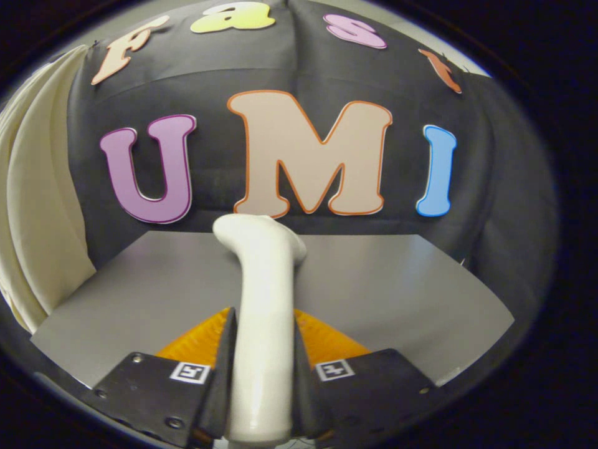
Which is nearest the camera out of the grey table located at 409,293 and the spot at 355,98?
The grey table located at 409,293

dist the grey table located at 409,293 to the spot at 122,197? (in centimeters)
About 63.2 centimeters

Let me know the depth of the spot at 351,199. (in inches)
About 17.9 inches

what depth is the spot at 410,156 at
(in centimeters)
About 43.5 centimeters

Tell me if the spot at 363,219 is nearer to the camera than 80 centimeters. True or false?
True

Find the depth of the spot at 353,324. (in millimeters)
About 150 millimeters

